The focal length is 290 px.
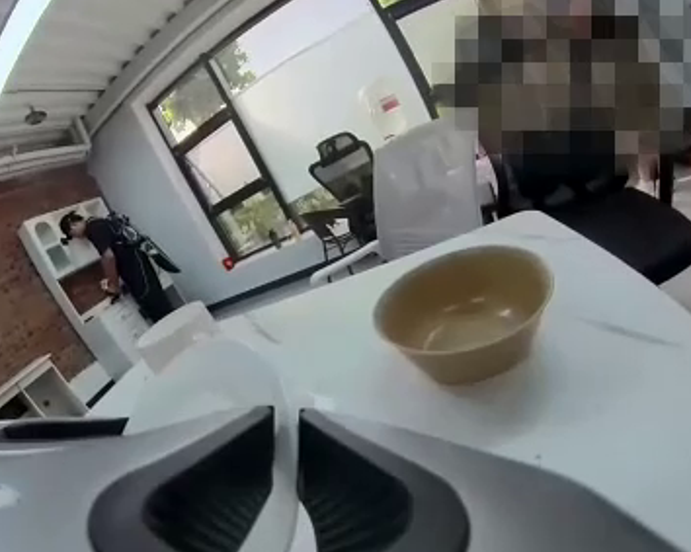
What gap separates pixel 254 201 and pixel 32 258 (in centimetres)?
238.8

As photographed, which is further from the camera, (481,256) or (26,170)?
(26,170)

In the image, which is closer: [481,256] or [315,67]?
[481,256]

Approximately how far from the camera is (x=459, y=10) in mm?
1996

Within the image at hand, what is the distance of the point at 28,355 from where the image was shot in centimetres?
168.0

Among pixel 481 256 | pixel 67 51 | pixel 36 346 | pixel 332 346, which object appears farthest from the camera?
pixel 36 346

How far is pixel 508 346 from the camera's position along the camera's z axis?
148 mm

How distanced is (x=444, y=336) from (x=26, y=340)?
3.300 m

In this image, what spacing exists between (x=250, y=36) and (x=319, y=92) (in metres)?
0.925

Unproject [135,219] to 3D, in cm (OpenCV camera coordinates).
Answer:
(-249.6, -67.7, 293.5)

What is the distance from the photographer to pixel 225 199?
3.027 metres

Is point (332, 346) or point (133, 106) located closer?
point (332, 346)

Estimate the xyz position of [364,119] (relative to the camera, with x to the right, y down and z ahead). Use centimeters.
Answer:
(20.3, -141.4, 251.2)

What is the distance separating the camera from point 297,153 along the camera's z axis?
2.719 m

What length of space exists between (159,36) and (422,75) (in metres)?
2.495

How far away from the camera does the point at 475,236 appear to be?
0.365 m

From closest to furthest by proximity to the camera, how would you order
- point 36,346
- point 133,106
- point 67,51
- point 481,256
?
1. point 481,256
2. point 67,51
3. point 36,346
4. point 133,106

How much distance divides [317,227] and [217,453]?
2.234 metres

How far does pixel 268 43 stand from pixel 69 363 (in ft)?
12.096

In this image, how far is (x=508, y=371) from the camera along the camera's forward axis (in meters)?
0.176

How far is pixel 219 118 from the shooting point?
2635 millimetres

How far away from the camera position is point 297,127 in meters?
2.615

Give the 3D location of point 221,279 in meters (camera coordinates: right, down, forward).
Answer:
(-1.397, 0.052, 3.141)
